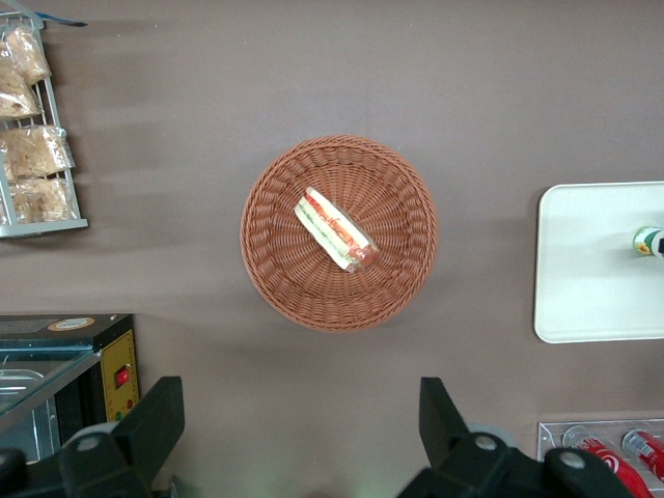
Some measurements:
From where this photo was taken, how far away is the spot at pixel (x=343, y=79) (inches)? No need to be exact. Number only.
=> 23
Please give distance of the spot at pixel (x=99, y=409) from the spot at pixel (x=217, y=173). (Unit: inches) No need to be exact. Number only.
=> 15
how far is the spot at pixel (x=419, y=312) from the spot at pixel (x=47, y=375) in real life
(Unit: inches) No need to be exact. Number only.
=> 20
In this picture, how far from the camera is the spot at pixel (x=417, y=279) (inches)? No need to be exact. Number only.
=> 23
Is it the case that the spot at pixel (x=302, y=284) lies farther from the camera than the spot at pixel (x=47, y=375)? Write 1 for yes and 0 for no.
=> 1
